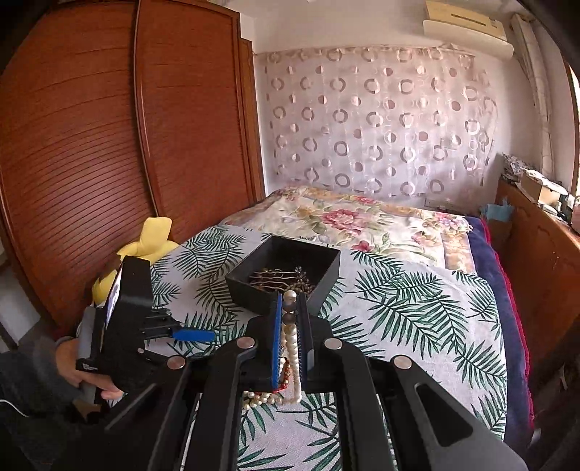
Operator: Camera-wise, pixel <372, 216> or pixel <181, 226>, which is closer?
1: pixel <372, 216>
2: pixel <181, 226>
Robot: 2: pixel <181, 226>
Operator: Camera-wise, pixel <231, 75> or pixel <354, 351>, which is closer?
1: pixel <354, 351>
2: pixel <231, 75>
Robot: 1: pixel <354, 351>
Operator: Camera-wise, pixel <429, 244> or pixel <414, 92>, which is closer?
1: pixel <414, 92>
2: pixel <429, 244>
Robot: 2: pixel <429, 244>
